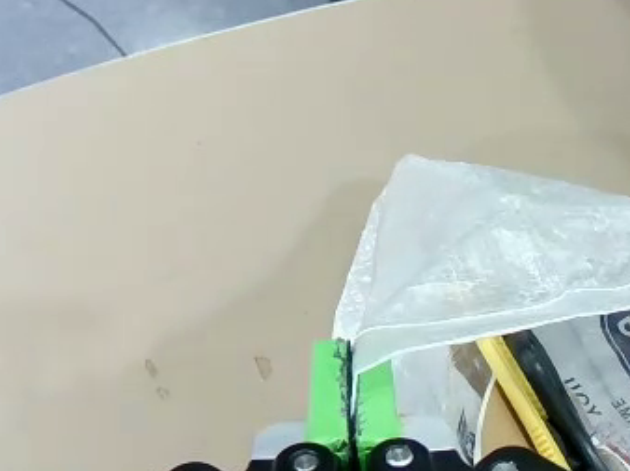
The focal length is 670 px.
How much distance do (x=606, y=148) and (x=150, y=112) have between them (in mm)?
287

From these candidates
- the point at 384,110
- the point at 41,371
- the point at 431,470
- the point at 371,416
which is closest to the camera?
the point at 431,470

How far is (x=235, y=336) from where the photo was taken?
35.2 centimetres

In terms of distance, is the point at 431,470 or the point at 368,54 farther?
the point at 368,54

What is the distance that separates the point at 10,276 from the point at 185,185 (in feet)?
0.36

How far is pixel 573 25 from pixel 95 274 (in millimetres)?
345

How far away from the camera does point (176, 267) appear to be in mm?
354

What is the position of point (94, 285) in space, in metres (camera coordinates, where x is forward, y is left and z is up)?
(0.345, 0.118, -0.027)

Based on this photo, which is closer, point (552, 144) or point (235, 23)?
point (552, 144)

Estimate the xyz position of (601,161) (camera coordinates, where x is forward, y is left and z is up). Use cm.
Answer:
(40.6, -18.4, 4.9)

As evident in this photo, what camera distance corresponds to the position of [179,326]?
1.142ft

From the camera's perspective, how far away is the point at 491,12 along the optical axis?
1.361 feet

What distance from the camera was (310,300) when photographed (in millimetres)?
361

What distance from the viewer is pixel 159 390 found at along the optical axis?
0.34 m

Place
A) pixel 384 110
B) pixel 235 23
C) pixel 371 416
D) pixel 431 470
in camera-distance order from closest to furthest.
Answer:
pixel 431 470 < pixel 371 416 < pixel 384 110 < pixel 235 23

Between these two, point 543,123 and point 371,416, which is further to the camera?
point 543,123

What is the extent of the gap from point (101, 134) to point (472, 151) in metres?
0.22

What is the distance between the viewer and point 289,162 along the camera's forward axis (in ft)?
1.23

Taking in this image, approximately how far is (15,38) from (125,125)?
1.14 meters

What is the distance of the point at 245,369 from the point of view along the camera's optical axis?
34.9 cm

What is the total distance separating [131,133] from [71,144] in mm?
34

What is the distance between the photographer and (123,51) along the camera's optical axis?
1326 mm

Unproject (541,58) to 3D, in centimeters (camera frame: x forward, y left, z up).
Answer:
(41.4, -14.7, 11.7)
